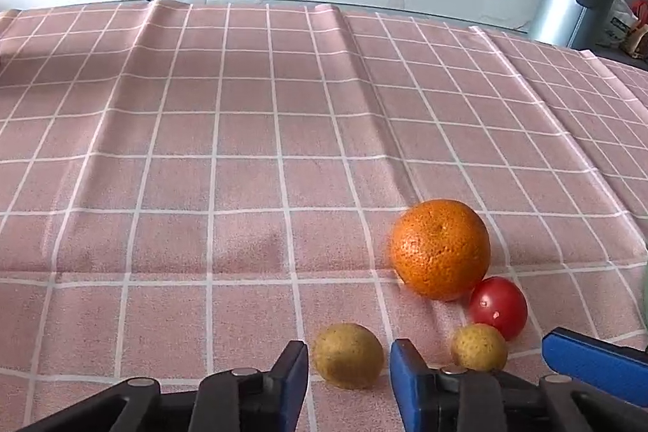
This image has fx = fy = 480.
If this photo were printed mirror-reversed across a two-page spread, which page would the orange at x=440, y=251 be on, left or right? left
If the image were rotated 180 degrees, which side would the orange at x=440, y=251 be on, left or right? left
